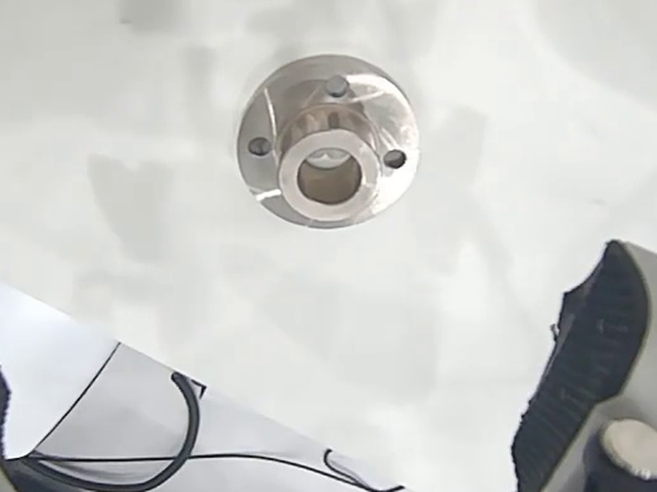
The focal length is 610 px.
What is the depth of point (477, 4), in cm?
16.6
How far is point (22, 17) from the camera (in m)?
0.173
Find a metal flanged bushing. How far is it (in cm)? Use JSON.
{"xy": [329, 132], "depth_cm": 17.2}
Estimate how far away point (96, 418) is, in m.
1.174
